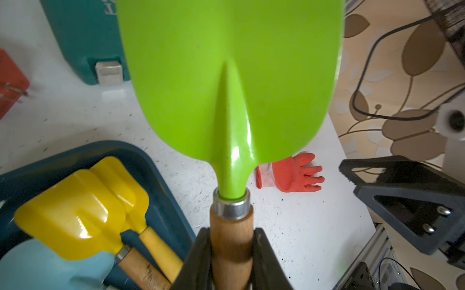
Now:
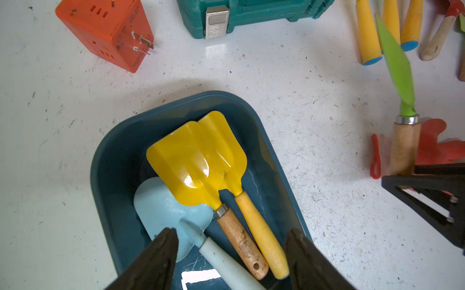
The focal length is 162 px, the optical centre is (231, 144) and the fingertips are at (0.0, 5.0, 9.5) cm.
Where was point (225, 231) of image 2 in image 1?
[128, 272]
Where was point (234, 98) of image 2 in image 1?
[127, 146]
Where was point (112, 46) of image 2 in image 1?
out of view
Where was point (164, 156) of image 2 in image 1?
[44, 213]
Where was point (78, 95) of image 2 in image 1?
out of view
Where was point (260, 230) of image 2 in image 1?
[166, 259]
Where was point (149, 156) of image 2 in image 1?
[19, 218]
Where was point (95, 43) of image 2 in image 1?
out of view
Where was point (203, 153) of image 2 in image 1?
[100, 199]
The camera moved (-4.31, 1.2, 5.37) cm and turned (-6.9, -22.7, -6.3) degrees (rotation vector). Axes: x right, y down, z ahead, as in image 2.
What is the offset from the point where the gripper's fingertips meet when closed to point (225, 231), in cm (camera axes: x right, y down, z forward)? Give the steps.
In image 1: (128, 272)
Lens distortion: small
With the camera's turn undone = (128, 272) rotated by (6.9, 22.7, 6.3) degrees = (198, 221)
Disparity in x = 198 - 225 = -27 px
Pixels from centre = 198 - 231 = -33 px
Depth = (focal length * move right - pixels from centre * move ahead) / disparity = (162 * (-4.31) - (-33) * 5.37) / (-27) = (-698.22 - (-177.21)) / (-27) = -521.01 / (-27) = 19.3 cm
Right of the camera ≈ -0.8 cm
Down from the camera ≈ 9.7 cm
Offset = (right, down, depth) - fingertips = (-0.8, 9.7, 19.3) - (0.0, 5.0, 9.5) = (-0.8, 4.7, 9.8) cm
Between the fingers? no
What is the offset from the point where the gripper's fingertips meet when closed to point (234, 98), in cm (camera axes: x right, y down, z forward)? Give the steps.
In image 1: (127, 146)
Lens distortion: small
With the camera's turn undone = (127, 146) rotated by (6.9, 22.7, 6.3) degrees = (203, 121)
Disparity in x = 203 - 234 = -31 px
Pixels from centre = 203 - 231 = -28 px
Depth = (focal length * move right - pixels from centre * move ahead) / disparity = (162 * (-4.31) - (-28) * 5.37) / (-31) = (-698.22 - (-150.36)) / (-31) = -547.86 / (-31) = 17.7 cm
Right of the camera ≈ 0.3 cm
Down from the camera ≈ -4.7 cm
Offset = (right, down, depth) - fingertips = (0.3, -4.7, 17.7) - (0.0, 5.0, 9.5) = (0.3, -9.7, 8.2) cm
Between the fingers? no
